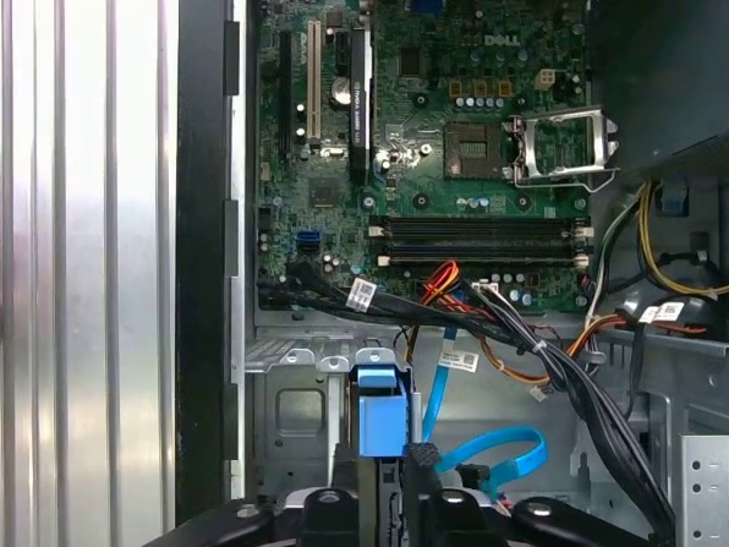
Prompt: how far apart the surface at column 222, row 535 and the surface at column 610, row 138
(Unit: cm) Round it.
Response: 35

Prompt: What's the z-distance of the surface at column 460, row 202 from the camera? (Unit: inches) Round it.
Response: 14

